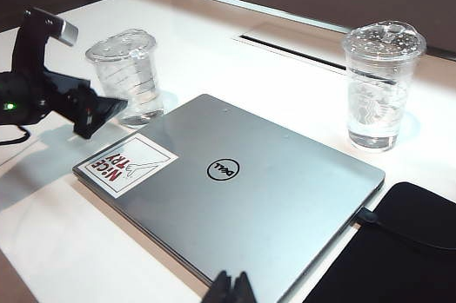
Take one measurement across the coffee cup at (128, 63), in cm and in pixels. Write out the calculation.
Actual size ≈ 12.6 cm
Endpoints: (114, 35), (154, 115)
Size in the image = √((154 - 114)² + (115 - 35)²) = 89 px
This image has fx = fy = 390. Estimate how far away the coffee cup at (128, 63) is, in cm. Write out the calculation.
Depth = focal length × actual size / size in the image = 390 × 12.6 / 89 = 55.2 cm
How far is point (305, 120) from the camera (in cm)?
59.7
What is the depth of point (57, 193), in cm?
49.5
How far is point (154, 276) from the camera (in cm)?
39.0
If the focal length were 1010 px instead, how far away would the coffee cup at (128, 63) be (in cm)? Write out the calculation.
Depth = focal length × actual size / size in the image = 1010 × 12.6 / 89 = 143.0 cm
